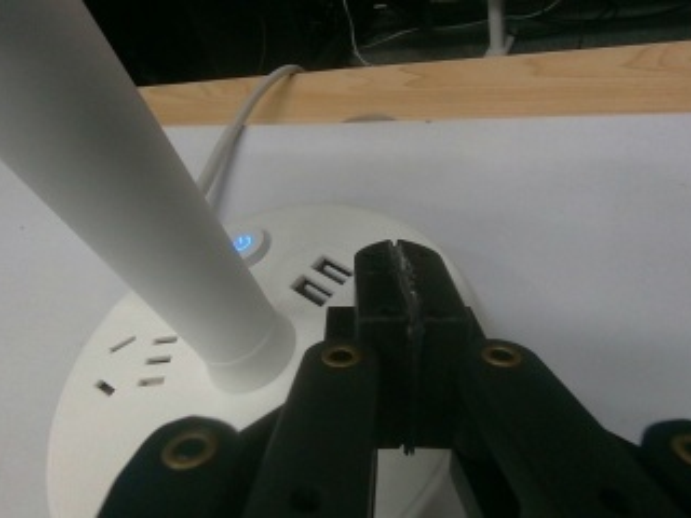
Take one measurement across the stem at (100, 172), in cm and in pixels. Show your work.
Actual size ≈ 2.2 cm
Edge pixels: (58, 214), (155, 119)
Size in the image = √((155 − 58)² + (214 − 119)²) = 136 px
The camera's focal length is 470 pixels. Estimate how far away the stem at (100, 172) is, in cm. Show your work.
Depth = focal length × actual size ÷ size in the image = 470 × 2.2 ÷ 136 = 7.6 cm
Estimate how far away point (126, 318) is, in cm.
14.4
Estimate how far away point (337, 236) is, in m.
0.143
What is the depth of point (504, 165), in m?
0.193
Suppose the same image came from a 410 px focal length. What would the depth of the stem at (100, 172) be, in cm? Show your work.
Depth = focal length × actual size ÷ size in the image = 410 × 2.2 ÷ 136 = 6.6 cm
